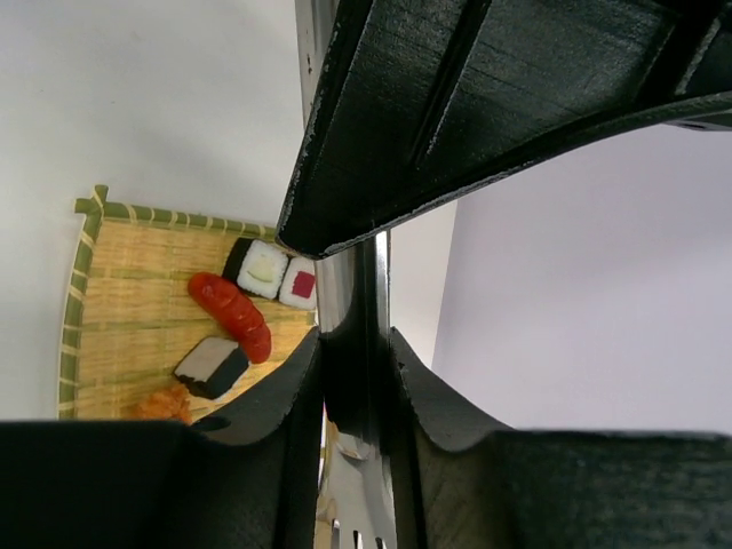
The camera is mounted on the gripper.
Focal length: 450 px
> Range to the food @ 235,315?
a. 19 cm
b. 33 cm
b
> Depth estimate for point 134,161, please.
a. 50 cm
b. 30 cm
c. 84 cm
b
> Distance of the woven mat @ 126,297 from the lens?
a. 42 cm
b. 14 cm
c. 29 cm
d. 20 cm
c
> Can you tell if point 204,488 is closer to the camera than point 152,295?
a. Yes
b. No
a
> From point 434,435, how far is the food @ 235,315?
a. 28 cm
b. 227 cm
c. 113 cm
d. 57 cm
a
